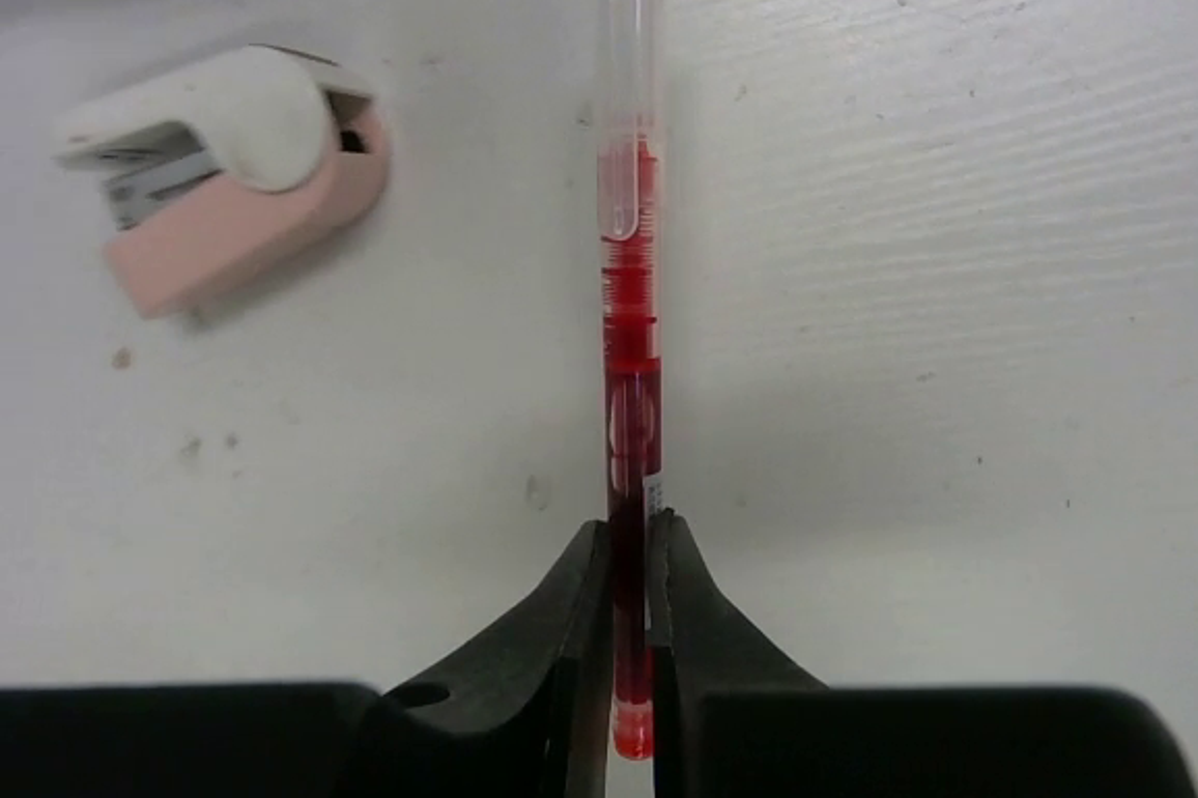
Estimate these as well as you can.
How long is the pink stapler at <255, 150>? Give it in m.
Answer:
approximately 0.058 m
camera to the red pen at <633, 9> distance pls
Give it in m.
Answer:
approximately 0.161 m
